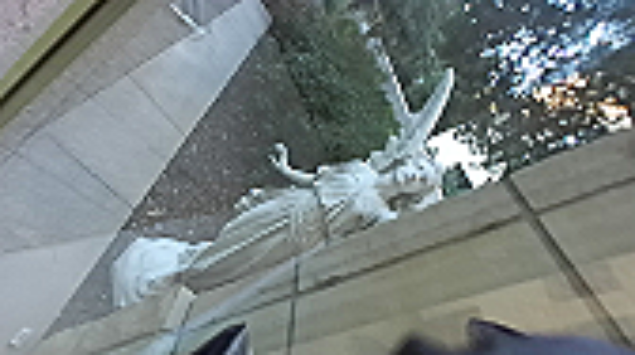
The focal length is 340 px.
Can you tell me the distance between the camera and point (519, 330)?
30.9cm

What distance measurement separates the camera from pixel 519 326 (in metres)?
0.314

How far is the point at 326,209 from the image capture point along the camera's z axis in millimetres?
979
